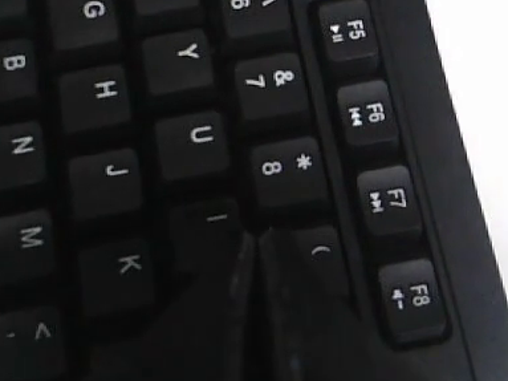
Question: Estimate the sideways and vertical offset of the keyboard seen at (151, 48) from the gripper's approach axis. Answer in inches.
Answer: 0.9 in to the left and 1.6 in up.

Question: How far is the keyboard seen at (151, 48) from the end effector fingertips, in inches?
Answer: Approx. 2.4 in.

